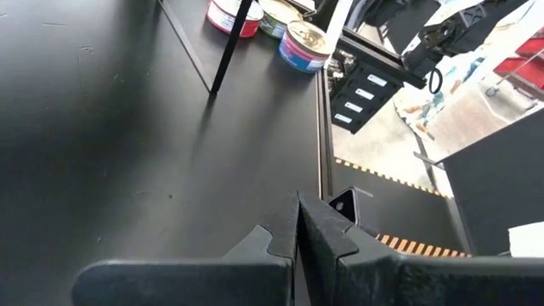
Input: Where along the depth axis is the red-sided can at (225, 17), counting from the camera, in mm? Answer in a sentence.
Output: The red-sided can at (225, 17) has a depth from the camera of 405 millimetres.
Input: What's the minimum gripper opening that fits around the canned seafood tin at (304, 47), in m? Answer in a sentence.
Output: Side to side, the width of the canned seafood tin at (304, 47) is about 0.079 metres.
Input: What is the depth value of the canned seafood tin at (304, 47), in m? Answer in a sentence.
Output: Relative to the camera, the canned seafood tin at (304, 47) sits at a depth of 0.421 metres.
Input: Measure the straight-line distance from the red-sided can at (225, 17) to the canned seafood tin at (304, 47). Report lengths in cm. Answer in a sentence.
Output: The direct distance between the red-sided can at (225, 17) and the canned seafood tin at (304, 47) works out to 12.6 centimetres.
